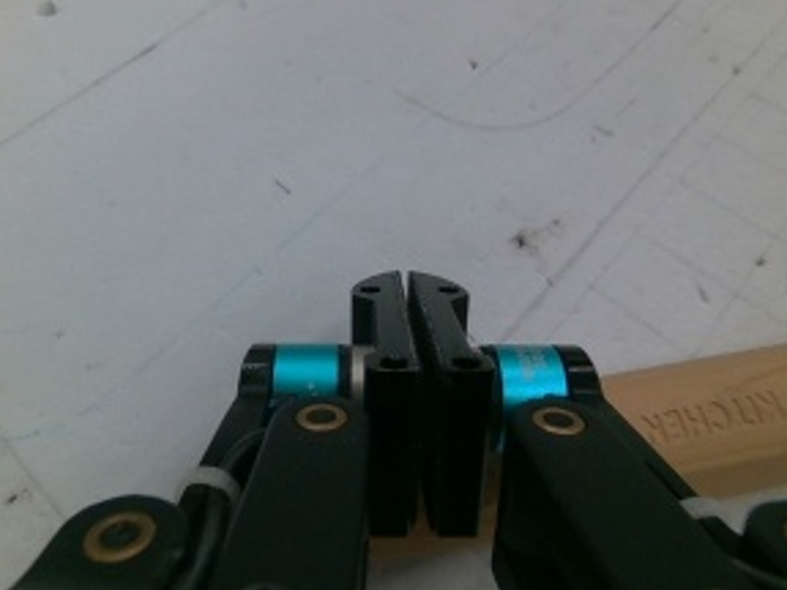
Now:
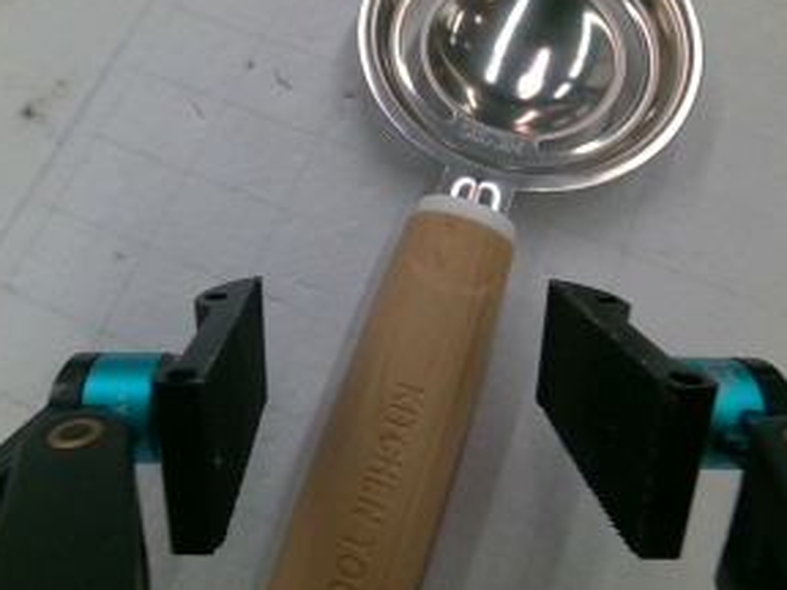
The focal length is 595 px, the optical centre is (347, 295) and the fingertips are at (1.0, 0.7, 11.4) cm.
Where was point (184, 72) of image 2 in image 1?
[688, 248]
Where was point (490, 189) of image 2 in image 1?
out of view
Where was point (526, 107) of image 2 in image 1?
out of view
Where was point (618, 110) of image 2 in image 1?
out of view
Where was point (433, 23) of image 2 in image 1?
out of view
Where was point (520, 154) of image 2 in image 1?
out of view
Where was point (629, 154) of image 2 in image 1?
out of view
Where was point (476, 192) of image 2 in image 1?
out of view
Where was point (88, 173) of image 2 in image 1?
[581, 323]
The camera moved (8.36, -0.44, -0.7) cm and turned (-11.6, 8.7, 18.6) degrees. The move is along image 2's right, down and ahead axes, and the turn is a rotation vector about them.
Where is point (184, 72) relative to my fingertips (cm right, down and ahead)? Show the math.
Same point in image 1: (688, 248)
Lens distortion: small
Corrected for the turn = (688, 248) rotated by (11.6, -8.7, -18.6) degrees = (542, 40)
Shift in x = 542 - 184 = 358 px
Pixels from centre = 542 - 347 = 195 px
Depth = (focal length * move right - pixels from centre * move ahead) / shift = (595 * 8.36 - 195 * (-0.7)) / 358 = (4974.2 - (-136.5)) / 358 = 5110.7 / 358 = 14.3 cm
Right of the camera = (x - centre x) * depth / focal length = (184 - 347) * 14.3 / 595 = -3.9 cm
Down from the camera = (y - centre y) * depth / focal length = (72 - 295) * 14.3 / 595 = -5.4 cm
Offset = (right, down, depth) - fingertips = (-3.9, -5.4, 14.3) - (1.0, 0.7, 11.4) = (-4.9, -6.1, 2.9) cm
Between the fingers? no
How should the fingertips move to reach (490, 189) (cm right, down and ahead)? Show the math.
Same point in image 1: out of view, so can't triangulate
Depth: about 12.2 cm
Right of the camera = (x - centre x) * depth / focal length = (490 - 347) * 12.2 / 595 = 2.9 cm
Down from the camera = (y - centre y) * depth / focal length = (189 - 295) * 12.2 / 595 = -2.2 cm
Offset = (right, down, depth) - fingertips = (2.9, -2.2, 12.2) - (1.0, 0.7, 11.4) = (1.9, -2.9, 0.8) cm
Between the fingers? no
